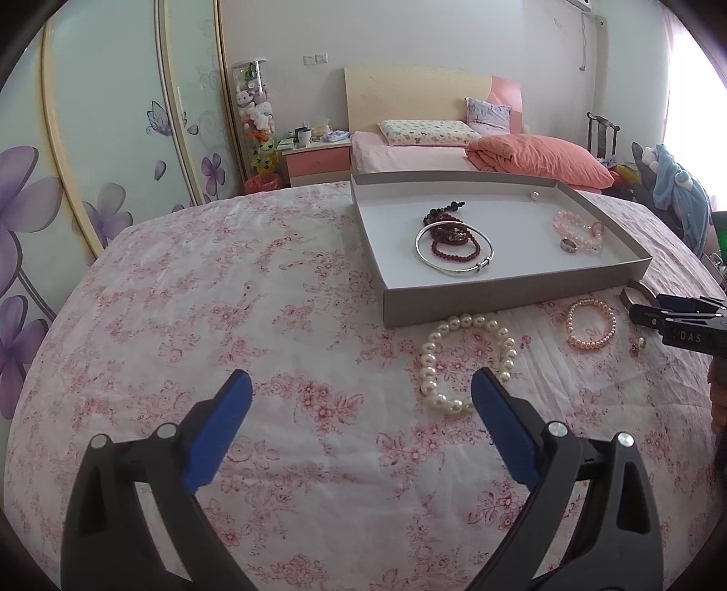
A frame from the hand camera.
1. Which sits in front relative to the camera, pixel x=202, y=96 or pixel x=159, y=335?
pixel x=159, y=335
2. Camera-to-pixel x=147, y=231 range?
341 mm
3. Quick one: pixel x=338, y=139 or pixel x=480, y=148, which is farther out from the camera?
pixel x=338, y=139
4. In this image, which is closer: pixel x=225, y=343 or pixel x=344, y=438?
pixel x=344, y=438
5. Now find how far pixel x=338, y=139 is from pixel x=225, y=343.
1875 mm
6. How far is pixel x=147, y=231 to pixel x=202, y=96?
1519 mm
7. Pixel x=344, y=438 to pixel x=480, y=148, how far?
1531 mm
